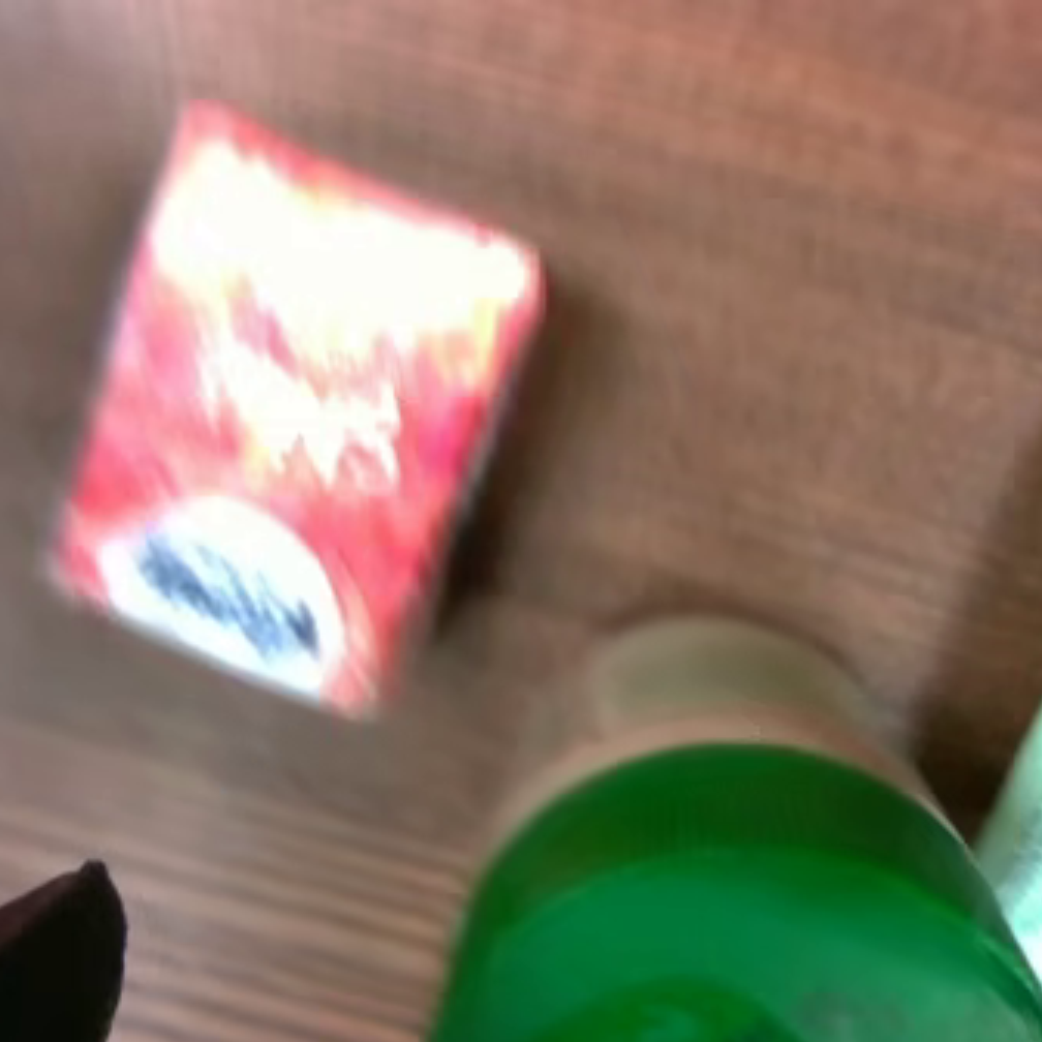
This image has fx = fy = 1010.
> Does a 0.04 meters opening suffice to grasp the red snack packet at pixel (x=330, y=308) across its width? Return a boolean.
False
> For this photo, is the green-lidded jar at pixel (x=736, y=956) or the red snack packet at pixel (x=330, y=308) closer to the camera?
the green-lidded jar
